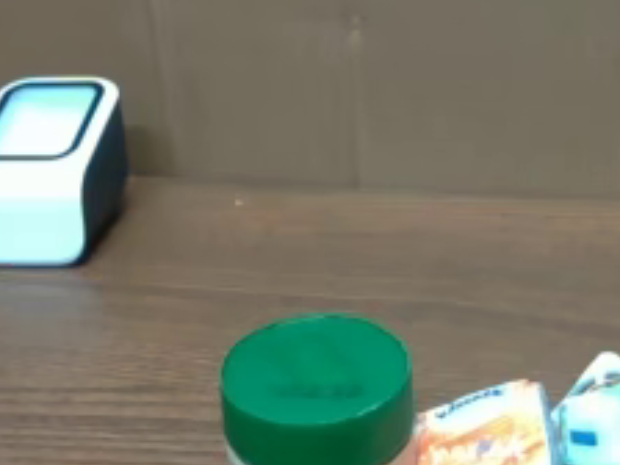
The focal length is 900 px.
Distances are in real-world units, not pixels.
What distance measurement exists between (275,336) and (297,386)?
1.15 inches

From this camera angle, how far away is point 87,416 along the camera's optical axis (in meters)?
0.429

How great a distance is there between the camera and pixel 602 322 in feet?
1.539

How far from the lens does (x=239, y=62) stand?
25.42 inches

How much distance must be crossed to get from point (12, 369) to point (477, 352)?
0.781 ft

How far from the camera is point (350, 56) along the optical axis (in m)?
0.618

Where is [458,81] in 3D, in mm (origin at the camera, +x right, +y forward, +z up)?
(101, 602, 102)

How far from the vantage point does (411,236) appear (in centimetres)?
57.5

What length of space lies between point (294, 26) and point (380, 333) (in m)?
0.353

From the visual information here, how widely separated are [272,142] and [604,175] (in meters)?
0.238

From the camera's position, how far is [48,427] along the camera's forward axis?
1.394 ft

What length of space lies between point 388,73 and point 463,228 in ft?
0.395

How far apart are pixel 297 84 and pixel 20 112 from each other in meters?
0.187

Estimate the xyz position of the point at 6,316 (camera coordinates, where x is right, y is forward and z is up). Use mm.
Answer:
(-171, 520, -48)

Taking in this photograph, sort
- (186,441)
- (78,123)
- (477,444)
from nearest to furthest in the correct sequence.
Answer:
1. (477,444)
2. (186,441)
3. (78,123)

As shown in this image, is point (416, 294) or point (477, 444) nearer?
point (477, 444)

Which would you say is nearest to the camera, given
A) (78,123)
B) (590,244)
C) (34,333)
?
(34,333)

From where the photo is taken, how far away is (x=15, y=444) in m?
0.414

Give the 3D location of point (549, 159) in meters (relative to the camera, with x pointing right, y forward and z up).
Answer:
(0.164, 0.606, 0.050)

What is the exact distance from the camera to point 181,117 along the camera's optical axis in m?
0.680

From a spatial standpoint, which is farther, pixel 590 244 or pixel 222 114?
pixel 222 114

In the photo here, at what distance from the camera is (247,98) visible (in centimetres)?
65.6

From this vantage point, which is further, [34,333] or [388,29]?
[388,29]
